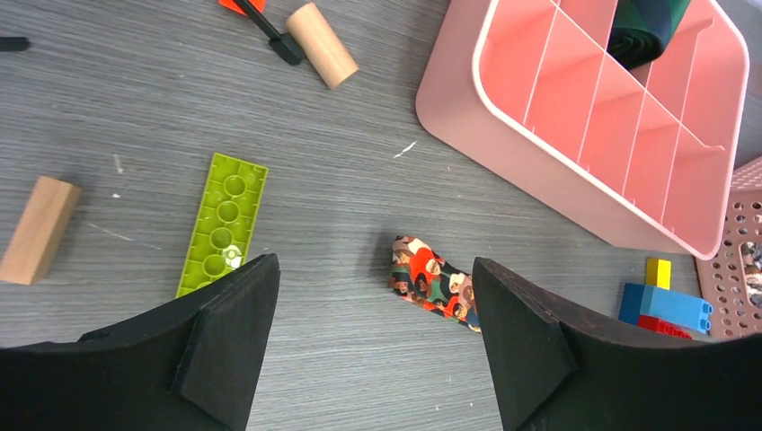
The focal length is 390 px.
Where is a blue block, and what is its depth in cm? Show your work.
Location: (681, 309)
Endpoints: (671, 322), (679, 293)
Size in the image = sqrt((679 - 671)^2 + (322 - 293)^2) = 30 px
Real size ≈ 3.1 cm
Depth = focal length * real size / size in the image = 390 * 3.1 / 30 = 40.3 cm
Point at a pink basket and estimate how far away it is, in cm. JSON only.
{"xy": [612, 139], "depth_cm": 33.6}
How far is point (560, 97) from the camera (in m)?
0.323
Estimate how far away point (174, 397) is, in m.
0.075
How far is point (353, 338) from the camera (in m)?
0.274
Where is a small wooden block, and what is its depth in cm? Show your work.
Location: (43, 222)
Endpoints: (17, 283), (62, 181)
Size in the image = sqrt((62 - 17)^2 + (283 - 181)^2) = 111 px
Real size ≈ 5.0 cm
Depth = focal length * real size / size in the image = 390 * 5.0 / 111 = 17.6 cm
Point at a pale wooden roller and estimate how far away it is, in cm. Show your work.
Location: (310, 30)
Endpoints: (306, 56), (335, 35)
Size in the image = sqrt((335 - 306)^2 + (56 - 35)^2) = 36 px
Real size ≈ 2.3 cm
Depth = focal length * real size / size in the image = 390 * 2.3 / 36 = 24.9 cm
